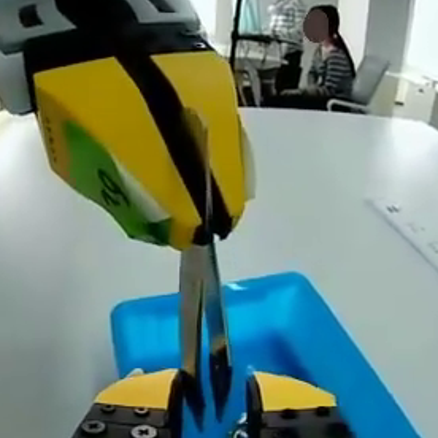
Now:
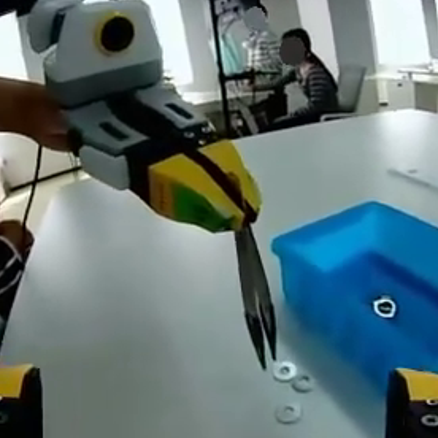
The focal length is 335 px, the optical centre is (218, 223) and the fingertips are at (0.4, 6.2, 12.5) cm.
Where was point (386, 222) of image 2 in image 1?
[303, 307]
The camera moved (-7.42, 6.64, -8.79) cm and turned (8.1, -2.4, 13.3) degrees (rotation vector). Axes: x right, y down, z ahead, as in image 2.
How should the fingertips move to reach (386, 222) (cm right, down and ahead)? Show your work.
In image 1: (303, 307)
Lens distortion: significant, but it mostly cancels in the depth
Without the rotation = (303, 307) rotated by (-8.1, 2.4, -13.3) degrees = (346, 335)
Parallax in y = 335 - 222 = 113 px
Pixels from centre = 335 - 223 = 112 px
Depth = (focal length · move down - pixels from centre · move ahead) / parallax = (335 · 6.64 - 112 · (-8.79)) / 113 = (2224.4 - (-984.48)) / 113 = 3208.88 / 113 = 28.4 cm
Right of the camera ≈ 15.7 cm
Down from the camera ≈ 0.0 cm
From the fingertips = (right, down, depth) - fingertips = (15.7, 0.0, 28.4) - (0.4, 6.2, 12.5) = (15.3, -6.2, 15.9) cm
Between the fingers? no
